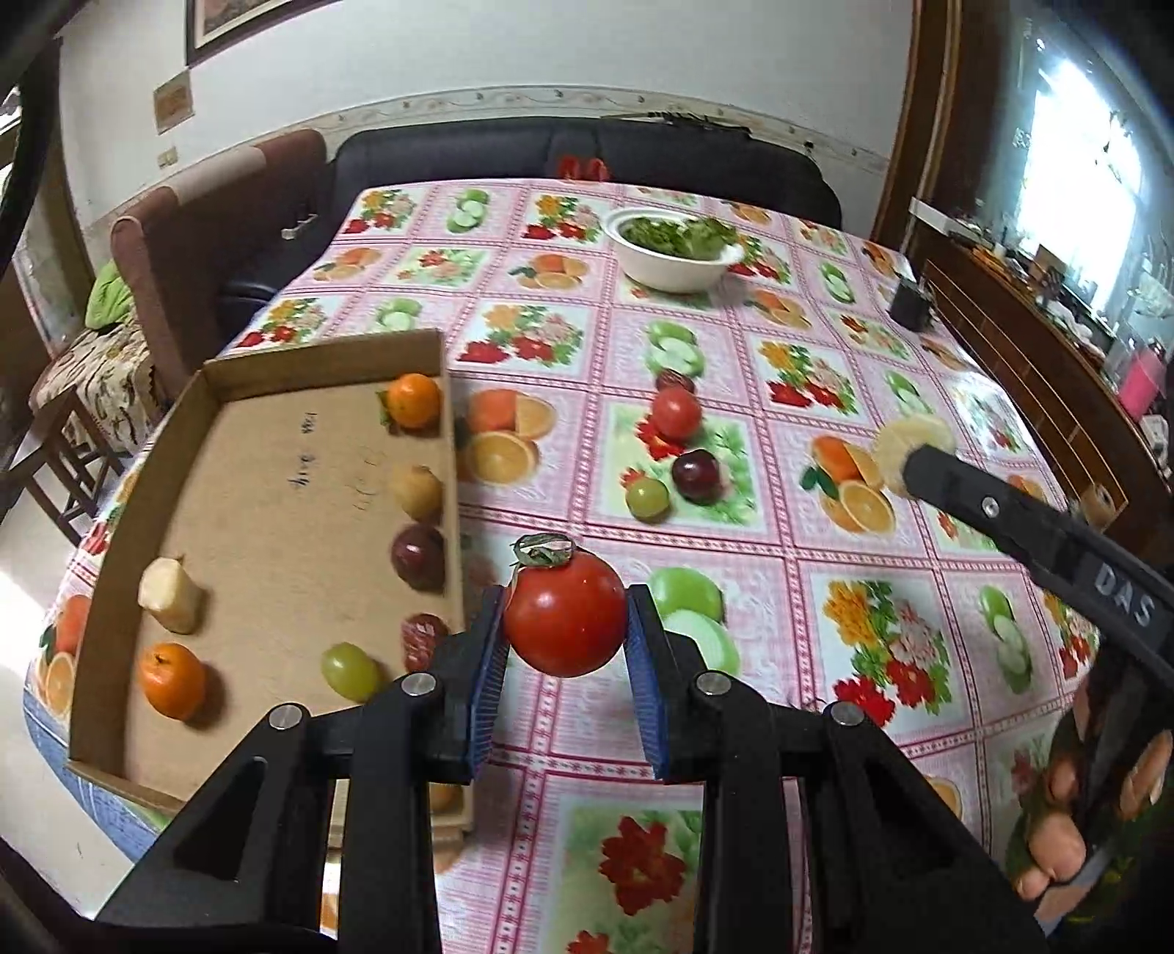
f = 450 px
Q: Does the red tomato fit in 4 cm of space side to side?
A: yes
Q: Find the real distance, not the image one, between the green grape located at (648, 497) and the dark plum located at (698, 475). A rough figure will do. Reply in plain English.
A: Approximately 3 cm.
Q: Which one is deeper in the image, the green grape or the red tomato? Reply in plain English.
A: Looks like the green grape.
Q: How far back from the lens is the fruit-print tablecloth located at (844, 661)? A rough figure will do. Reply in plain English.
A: 19 cm, roughly.
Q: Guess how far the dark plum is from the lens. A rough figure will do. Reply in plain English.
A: It's about 24 cm away.
